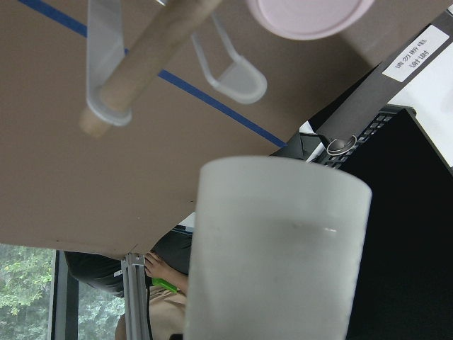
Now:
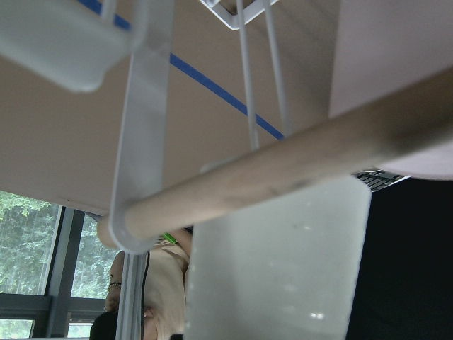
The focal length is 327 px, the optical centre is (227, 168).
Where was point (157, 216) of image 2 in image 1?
[123, 74]
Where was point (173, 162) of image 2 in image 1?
[153, 171]
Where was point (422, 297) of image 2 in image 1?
[411, 237]
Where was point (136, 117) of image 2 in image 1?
[98, 43]
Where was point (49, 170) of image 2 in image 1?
[33, 205]
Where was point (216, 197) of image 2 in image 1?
[161, 28]
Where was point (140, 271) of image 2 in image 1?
[142, 301]
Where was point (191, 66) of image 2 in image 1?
hidden
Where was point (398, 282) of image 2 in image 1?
[386, 233]
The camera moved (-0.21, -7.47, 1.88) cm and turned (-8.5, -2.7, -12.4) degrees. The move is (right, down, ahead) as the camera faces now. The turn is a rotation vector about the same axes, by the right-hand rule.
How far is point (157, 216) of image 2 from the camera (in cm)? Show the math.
Match in image 1: (123, 74)
Lens distortion: small
Without the rotation = (123, 74) rotated by (8.5, 2.7, 12.4) degrees = (163, 1)
Parallax in y = 1 − 216 = -215 px
Pixels from centre = 1 − 168 = -167 px
Depth = (focal length × move down − pixels from centre × move ahead) ÷ parallax = (327 × (-7.47) − (-167) × 1.88) ÷ (-215) = (-2442.69 − (-313.96)) ÷ (-215) = -2128.73 ÷ (-215) = 9.9 cm
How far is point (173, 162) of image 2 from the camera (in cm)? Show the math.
Match in image 1: (153, 171)
Lens distortion: small
Without the rotation = (153, 171) rotated by (8.5, 2.7, 12.4) degrees = (174, 108)
Parallax in y = 108 − 162 = -54 px
Pixels from centre = 108 − 168 = -60 px
Depth = (focal length × move down − pixels from centre × move ahead) ÷ parallax = (327 × (-7.47) − (-60) × 1.88) ÷ (-54) = (-2442.69 − (-112.8)) ÷ (-54) = -2329.89 ÷ (-54) = 43.1 cm
